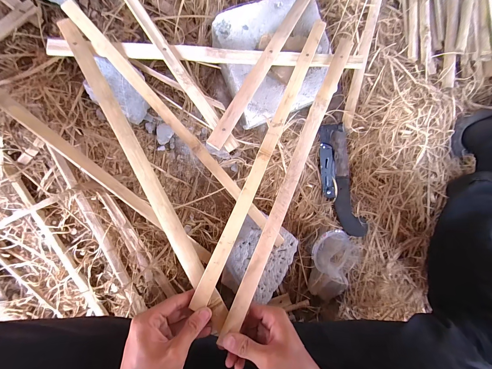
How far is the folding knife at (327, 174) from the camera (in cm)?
51.4
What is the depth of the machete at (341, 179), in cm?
51.6
